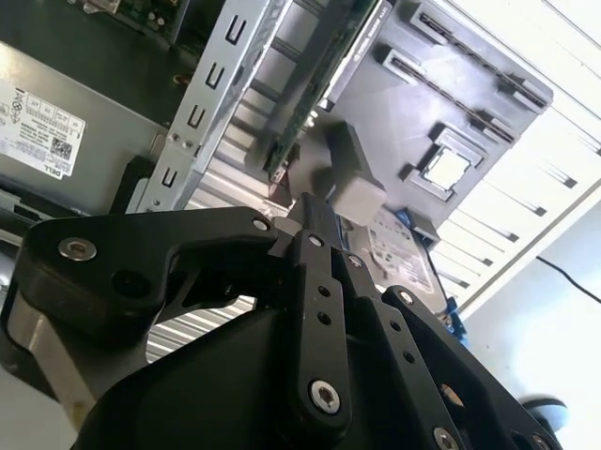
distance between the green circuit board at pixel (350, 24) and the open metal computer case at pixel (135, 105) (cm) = 15.8
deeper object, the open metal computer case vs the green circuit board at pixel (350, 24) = green circuit board
